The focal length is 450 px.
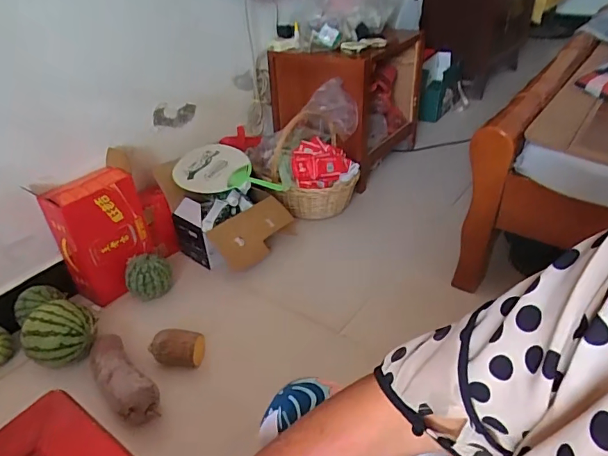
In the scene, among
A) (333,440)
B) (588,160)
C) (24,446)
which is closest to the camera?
(333,440)

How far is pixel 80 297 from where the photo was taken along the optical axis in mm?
1360

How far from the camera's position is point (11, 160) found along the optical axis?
4.911 ft

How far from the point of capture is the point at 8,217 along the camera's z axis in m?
1.18

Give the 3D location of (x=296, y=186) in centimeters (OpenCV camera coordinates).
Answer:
(-2.6, -14.2, 155.9)

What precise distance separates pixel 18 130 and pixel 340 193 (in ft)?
3.48

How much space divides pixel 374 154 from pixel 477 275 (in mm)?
791

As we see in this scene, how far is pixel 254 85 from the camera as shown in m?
1.76

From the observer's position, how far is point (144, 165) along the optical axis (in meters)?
1.41

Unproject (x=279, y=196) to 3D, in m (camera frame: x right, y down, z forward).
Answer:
(-0.083, -0.107, 1.545)

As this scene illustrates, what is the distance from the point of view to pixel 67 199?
116.8 cm

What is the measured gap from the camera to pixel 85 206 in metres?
1.20

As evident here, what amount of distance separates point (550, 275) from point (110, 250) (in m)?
1.22

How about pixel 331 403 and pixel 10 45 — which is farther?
pixel 10 45

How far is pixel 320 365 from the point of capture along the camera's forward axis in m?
1.19

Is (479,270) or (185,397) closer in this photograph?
(185,397)

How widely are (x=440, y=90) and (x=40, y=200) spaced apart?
2.23 m

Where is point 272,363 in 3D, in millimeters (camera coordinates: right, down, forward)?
(-81, 342, 1150)

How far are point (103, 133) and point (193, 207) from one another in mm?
350

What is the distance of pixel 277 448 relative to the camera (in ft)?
1.27

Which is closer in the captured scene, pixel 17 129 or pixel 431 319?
pixel 431 319

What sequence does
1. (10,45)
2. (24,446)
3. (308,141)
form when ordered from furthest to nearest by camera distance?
1. (308,141)
2. (10,45)
3. (24,446)

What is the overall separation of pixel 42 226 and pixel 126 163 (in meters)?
0.29
